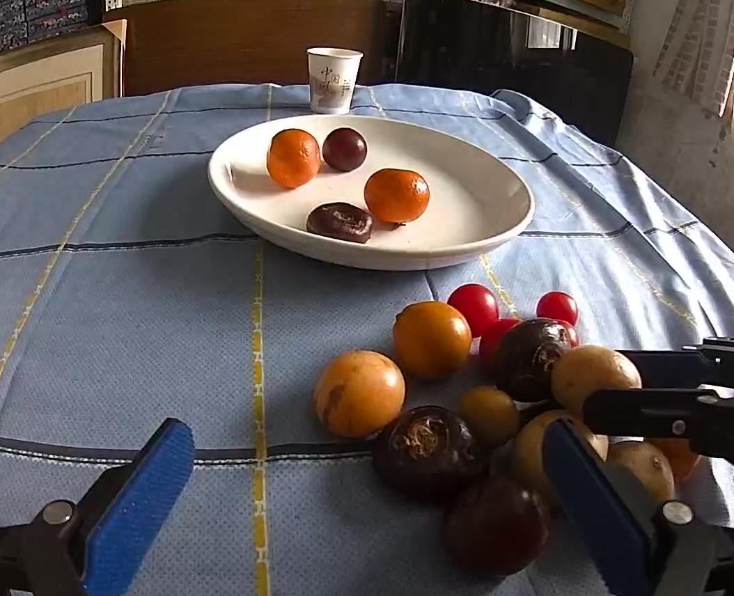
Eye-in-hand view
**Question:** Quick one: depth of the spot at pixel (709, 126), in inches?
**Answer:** The camera is 42.6 inches from the spot at pixel (709, 126).

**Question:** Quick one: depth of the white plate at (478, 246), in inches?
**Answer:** The camera is 9.6 inches from the white plate at (478, 246).

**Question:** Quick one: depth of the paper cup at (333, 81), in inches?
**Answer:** The camera is 19.5 inches from the paper cup at (333, 81).

